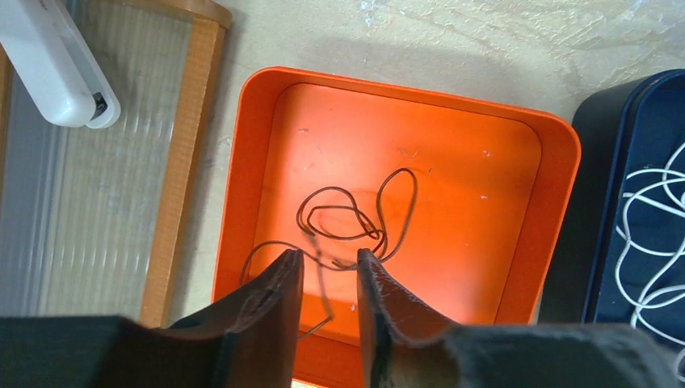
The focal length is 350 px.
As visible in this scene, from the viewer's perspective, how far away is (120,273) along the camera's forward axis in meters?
0.291

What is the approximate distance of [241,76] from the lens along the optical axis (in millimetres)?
252

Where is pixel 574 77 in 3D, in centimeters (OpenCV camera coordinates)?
(14.2, -7.5, 21.5)

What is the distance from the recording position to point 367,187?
0.245m

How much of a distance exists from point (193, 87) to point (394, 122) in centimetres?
13.9

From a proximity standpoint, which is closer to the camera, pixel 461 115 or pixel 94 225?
pixel 461 115

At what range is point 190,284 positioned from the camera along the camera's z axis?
28.5 cm

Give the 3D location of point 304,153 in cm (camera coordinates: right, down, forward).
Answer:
(-3.1, -3.1, 25.0)

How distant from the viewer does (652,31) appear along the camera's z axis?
205 millimetres

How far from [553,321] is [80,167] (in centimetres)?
37.0

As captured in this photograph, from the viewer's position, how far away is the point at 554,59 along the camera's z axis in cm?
21.6

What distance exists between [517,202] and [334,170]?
12.5 centimetres

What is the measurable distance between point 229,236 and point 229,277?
32 mm

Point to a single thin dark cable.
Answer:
[356,222]

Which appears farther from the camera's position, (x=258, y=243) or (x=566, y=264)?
(x=258, y=243)

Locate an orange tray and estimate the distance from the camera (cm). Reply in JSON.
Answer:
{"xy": [243, 186], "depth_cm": 22.2}

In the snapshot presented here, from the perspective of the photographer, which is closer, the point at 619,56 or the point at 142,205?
the point at 619,56

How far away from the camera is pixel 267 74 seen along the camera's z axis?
19.4cm

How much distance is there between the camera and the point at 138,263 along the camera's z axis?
0.287 metres
